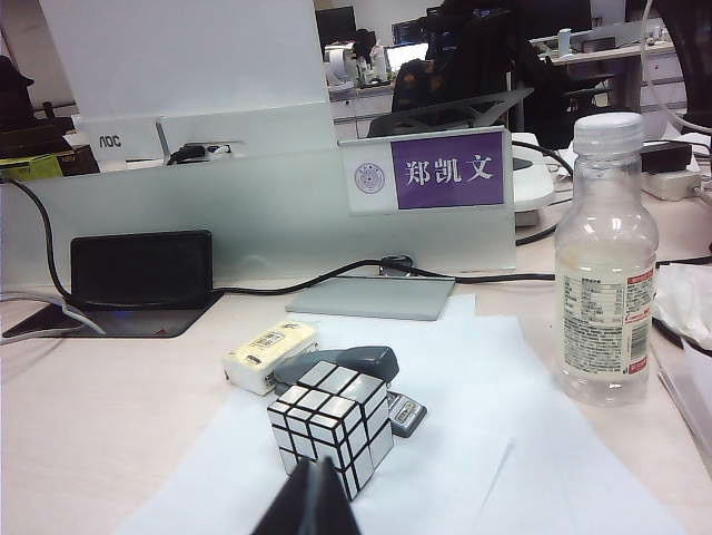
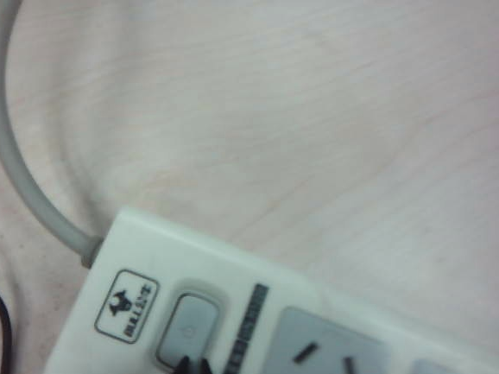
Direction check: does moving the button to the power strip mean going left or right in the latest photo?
right
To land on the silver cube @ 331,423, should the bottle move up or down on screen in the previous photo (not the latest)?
down
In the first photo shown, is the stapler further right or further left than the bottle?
left
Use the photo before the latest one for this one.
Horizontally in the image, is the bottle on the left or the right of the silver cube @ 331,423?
right
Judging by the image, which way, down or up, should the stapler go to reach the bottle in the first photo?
up
